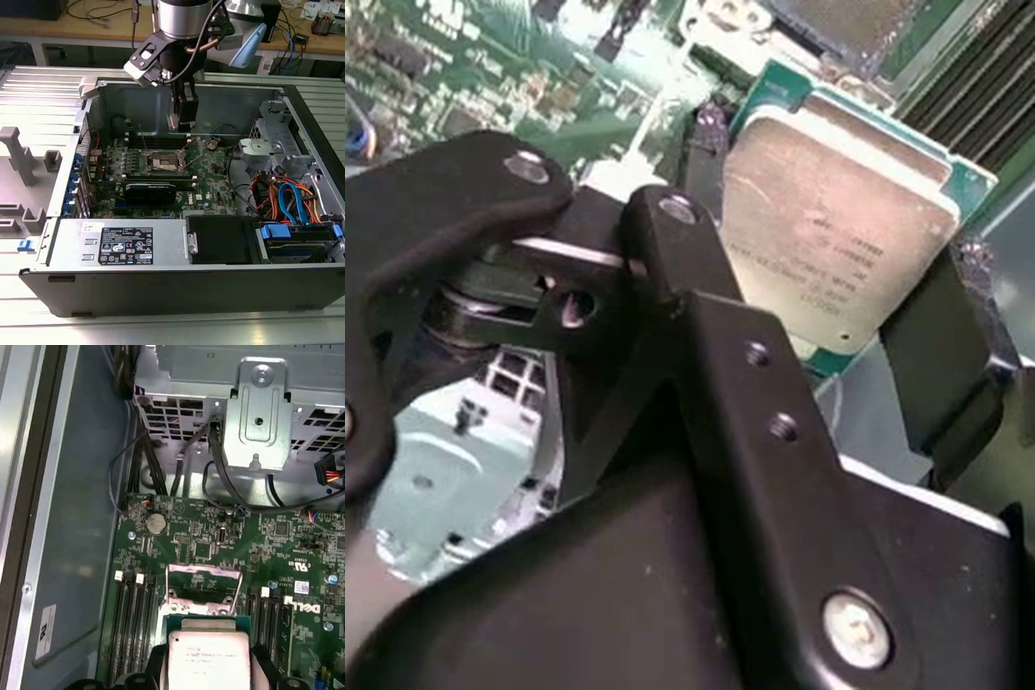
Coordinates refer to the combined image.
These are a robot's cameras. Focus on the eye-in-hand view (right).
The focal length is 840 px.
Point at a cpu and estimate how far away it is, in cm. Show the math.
Position in the image: (829, 235)
Opposite edges: (722, 164), (918, 282)
Size in pixels = sqrt((918 - 722)^2 + (282 - 164)^2) = 229 px
Actual size: about 4.2 cm
Depth = focal length * actual size / size in pixels = 840 * 4.2 / 229 = 15.4 cm
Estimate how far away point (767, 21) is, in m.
0.25
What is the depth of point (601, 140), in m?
0.28
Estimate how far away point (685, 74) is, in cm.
26.6
